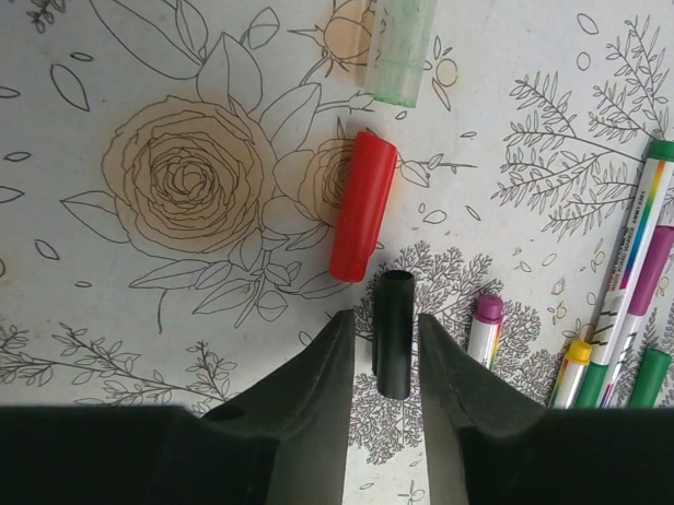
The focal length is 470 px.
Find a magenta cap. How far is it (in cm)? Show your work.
Position in the image: (664, 232)
Endpoints: (638, 315), (667, 227)
Size in the image = √((667 - 638)² + (315 - 227)²) = 93 px
Real size ≈ 4.1 cm
Depth = focal length · real size / size in the image = 470 · 4.1 / 93 = 20.7 cm
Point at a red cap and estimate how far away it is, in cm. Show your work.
Position in the image: (368, 185)
Endpoints: (348, 281), (378, 138)
Size in the image = √((378 - 348)² + (281 - 138)²) = 146 px
Real size ≈ 4.0 cm
Depth = focal length · real size / size in the image = 470 · 4.0 / 146 = 12.9 cm
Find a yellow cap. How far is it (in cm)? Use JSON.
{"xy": [578, 354], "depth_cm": 20.6}
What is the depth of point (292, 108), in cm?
12.0
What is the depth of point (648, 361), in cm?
24.2
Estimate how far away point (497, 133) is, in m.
0.153
